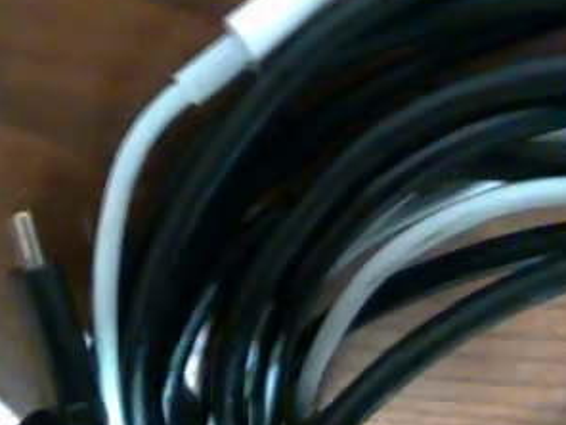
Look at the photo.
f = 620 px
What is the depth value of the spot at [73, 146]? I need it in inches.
about 3.0 in
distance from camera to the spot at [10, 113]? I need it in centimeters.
about 7.3 cm
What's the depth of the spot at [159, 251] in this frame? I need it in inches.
about 2.9 in
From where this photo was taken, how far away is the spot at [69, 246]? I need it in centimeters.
about 8.2 cm
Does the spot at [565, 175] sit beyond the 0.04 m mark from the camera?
yep
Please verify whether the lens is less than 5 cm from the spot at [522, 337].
nope
